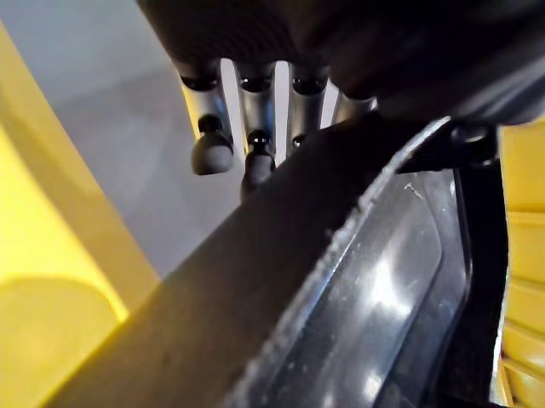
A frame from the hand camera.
Input: I want to know how far the spot at (433, 331) is from the camera. Use m.
Output: around 0.135 m
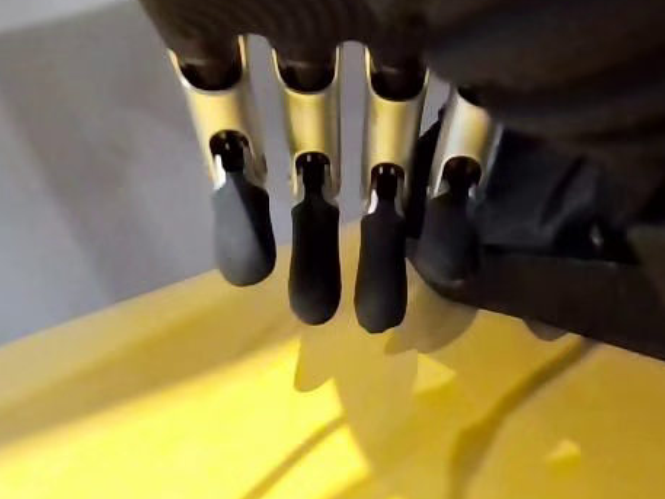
Input: I want to know how far the spot at (642, 204) is from the camera. Use m.
Output: around 0.077 m
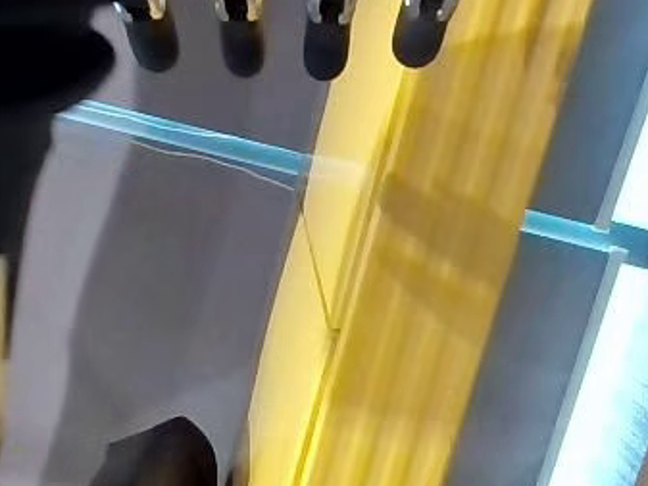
Input: I want to know how far the spot at (125, 306) is from the camera. Use m.
Output: around 0.874 m
